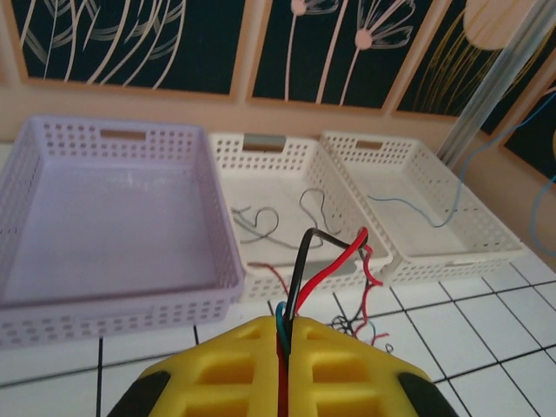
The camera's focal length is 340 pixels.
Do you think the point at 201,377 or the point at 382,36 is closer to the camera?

point at 201,377

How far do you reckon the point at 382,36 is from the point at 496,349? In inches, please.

22.2

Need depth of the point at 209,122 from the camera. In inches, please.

25.6

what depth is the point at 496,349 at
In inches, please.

19.3

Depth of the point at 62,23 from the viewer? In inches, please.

18.6

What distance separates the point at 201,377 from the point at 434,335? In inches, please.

19.7

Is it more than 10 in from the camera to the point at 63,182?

yes

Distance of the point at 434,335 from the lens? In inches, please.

18.9

